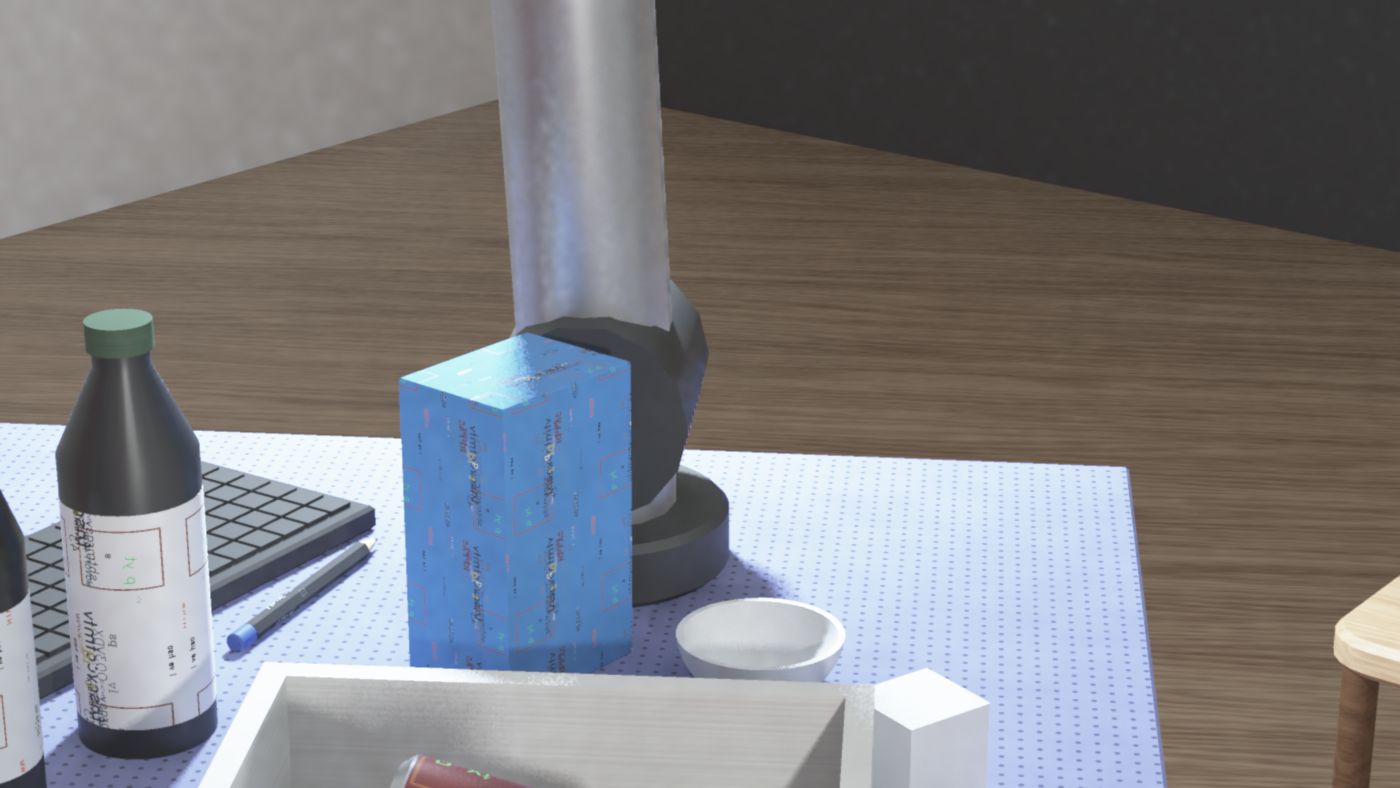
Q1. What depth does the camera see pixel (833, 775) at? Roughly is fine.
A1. In this image, the depth of pixel (833, 775) is roughly 1.1 m.

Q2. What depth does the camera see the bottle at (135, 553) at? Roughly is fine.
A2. In this image, the depth of the bottle at (135, 553) is roughly 1.2 m.

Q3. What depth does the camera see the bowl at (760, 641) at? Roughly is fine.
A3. In this image, the depth of the bowl at (760, 641) is roughly 1.3 m.

